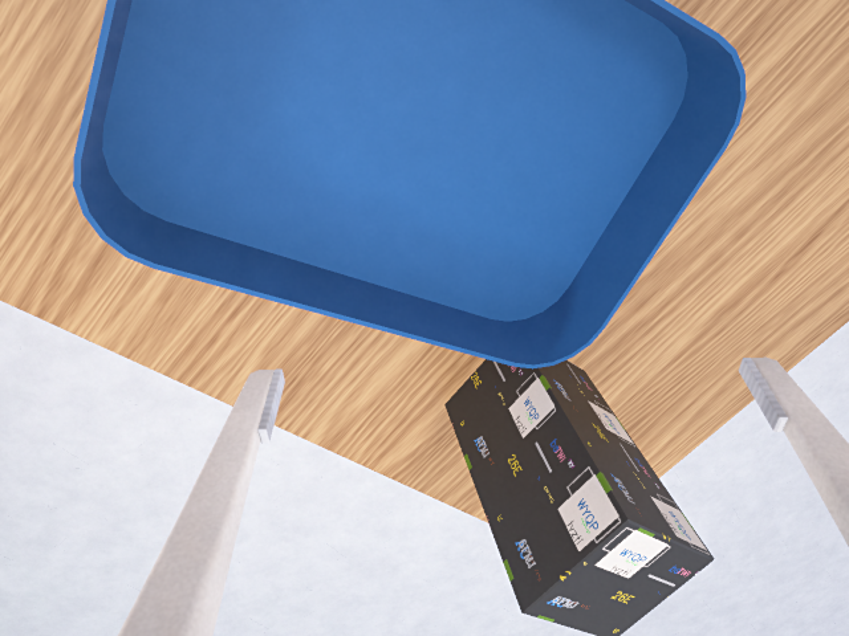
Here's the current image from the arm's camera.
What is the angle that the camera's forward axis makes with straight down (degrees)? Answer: 35
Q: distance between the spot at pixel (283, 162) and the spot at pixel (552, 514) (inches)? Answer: 8
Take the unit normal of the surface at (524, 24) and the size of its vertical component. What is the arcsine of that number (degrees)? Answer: 90
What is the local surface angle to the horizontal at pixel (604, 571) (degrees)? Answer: 0
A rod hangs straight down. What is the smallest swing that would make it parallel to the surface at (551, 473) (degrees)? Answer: 0
